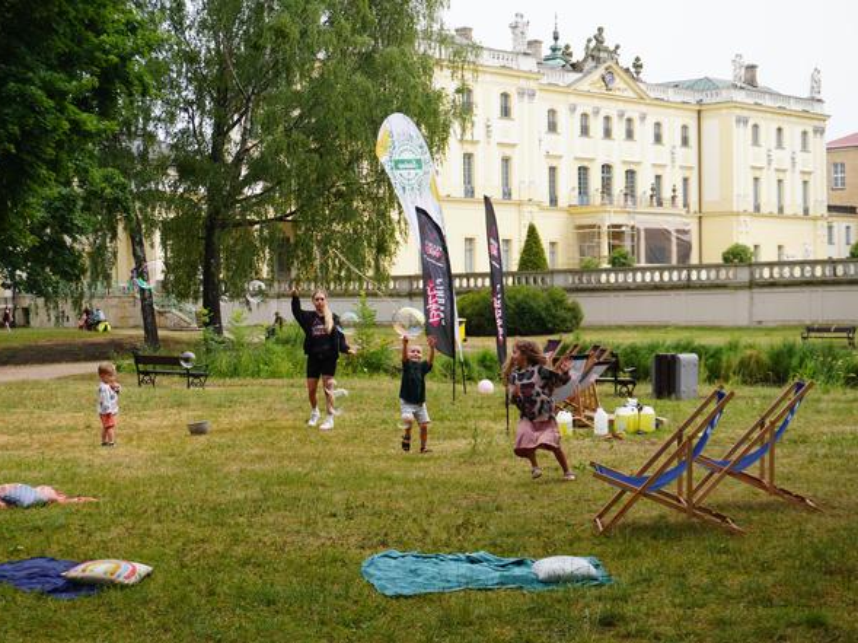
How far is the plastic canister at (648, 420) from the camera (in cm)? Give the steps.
Edges: (647, 405), (647, 433)
Actual size ≈ 35.7 cm
Apparent size = 433 - 405 = 28 px
Focal length ≈ 1410 px
Distance from the camera = focal length · actual size / apparent size = 1410 · 35.7 / 28 = 1797.8 cm
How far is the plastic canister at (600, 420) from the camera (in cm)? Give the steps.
Edges: (601, 407), (601, 436)
Actual size ≈ 36.7 cm
Apparent size = 436 - 407 = 29 px
Distance from the camera = focal length · actual size / apparent size = 1410 · 36.7 / 29 = 1784.4 cm
